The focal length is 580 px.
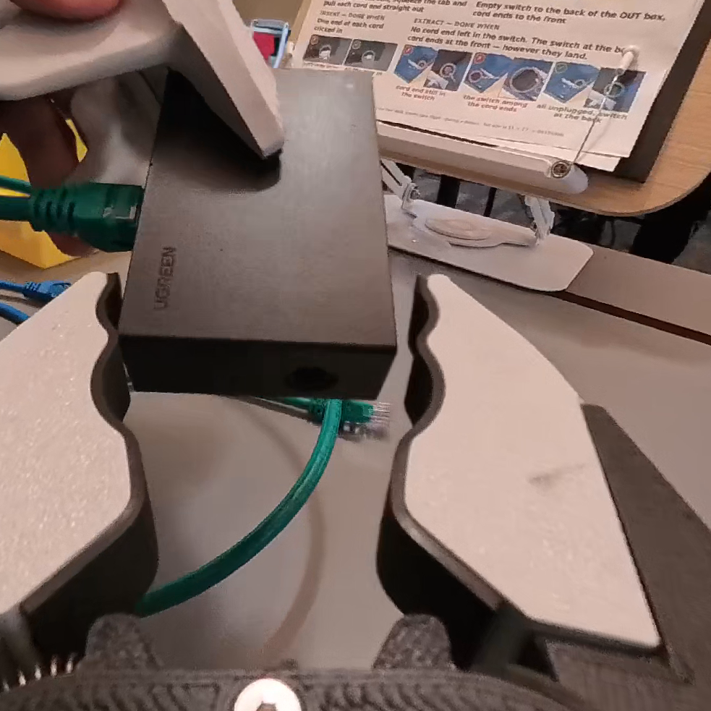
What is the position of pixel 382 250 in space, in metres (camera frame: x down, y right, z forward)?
(-0.022, 0.004, 0.121)

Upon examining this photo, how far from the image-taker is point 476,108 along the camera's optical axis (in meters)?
0.428

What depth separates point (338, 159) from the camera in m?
0.133

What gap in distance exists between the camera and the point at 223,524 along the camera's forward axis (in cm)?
22.4

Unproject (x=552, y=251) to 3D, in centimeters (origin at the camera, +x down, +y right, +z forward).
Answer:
(-10.1, 17.6, 57.1)

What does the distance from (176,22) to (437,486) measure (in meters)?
0.108

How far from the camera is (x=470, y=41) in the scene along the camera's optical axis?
1.431 ft

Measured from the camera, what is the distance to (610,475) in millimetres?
85

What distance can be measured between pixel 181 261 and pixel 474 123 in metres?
0.368

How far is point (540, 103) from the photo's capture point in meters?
0.414

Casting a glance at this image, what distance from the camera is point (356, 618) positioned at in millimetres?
203

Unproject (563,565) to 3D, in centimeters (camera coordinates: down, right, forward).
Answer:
(2.3, 2.3, 7.3)

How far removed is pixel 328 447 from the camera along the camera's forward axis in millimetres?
238

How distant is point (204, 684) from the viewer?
0.053 metres
